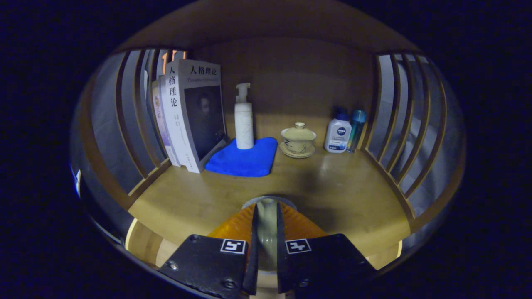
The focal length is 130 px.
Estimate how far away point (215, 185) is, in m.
0.227
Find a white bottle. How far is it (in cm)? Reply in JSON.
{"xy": [338, 129], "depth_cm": 29.2}
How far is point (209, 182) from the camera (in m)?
0.232
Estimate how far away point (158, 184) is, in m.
0.206
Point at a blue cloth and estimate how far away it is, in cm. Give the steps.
Location: (235, 162)
Edge pixels: (211, 156), (274, 156)
Apparent span = 274 − 211 = 63 px
Physical span ≈ 13.3 cm
Depth = focal length × physical span ÷ apparent span = 130 × 13.3 ÷ 63 = 27.4 cm
